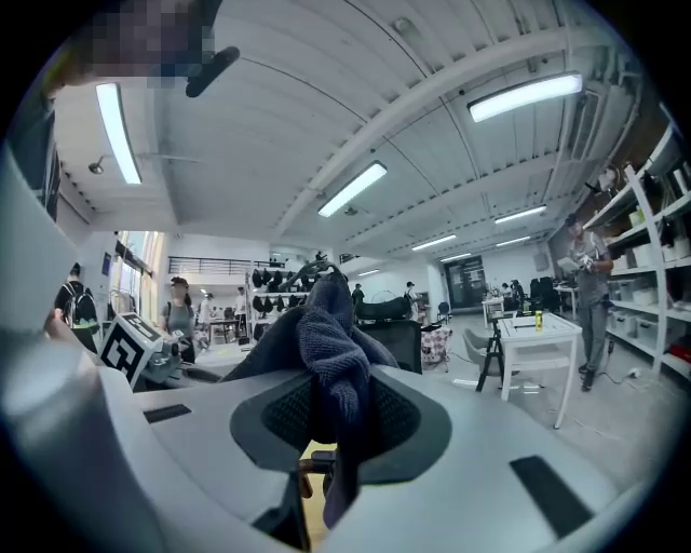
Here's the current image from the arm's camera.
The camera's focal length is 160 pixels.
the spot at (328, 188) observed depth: 7 feet
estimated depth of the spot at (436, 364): 8 feet
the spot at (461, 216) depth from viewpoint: 11 feet
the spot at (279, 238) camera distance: 11 feet
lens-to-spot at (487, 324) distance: 12 feet
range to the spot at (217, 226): 9 feet
